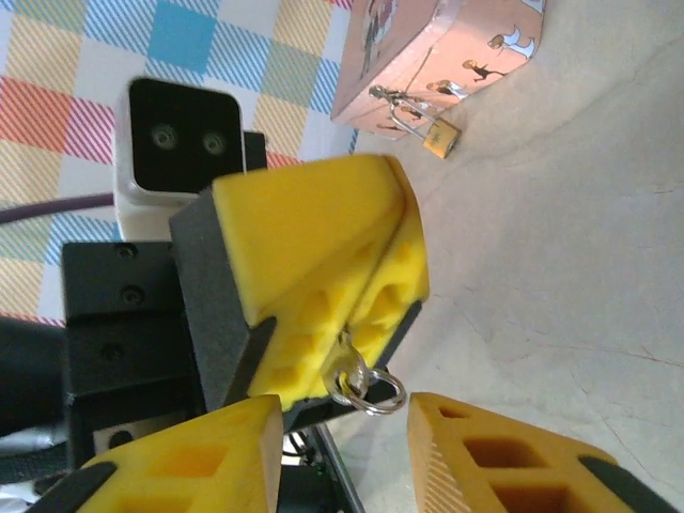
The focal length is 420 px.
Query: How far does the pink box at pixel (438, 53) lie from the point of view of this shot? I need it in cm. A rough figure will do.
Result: around 32 cm
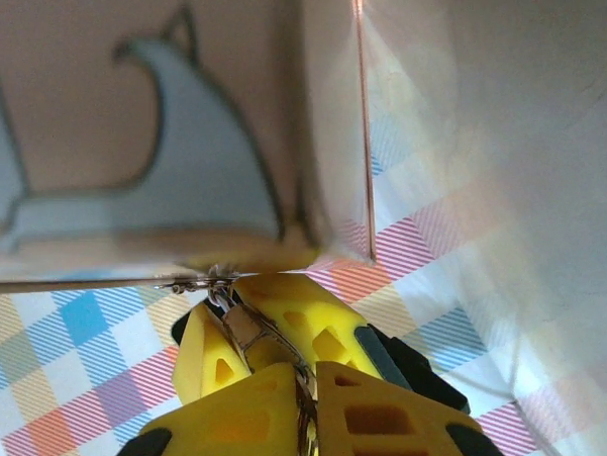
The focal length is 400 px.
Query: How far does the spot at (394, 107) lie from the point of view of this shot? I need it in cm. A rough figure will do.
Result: around 33 cm
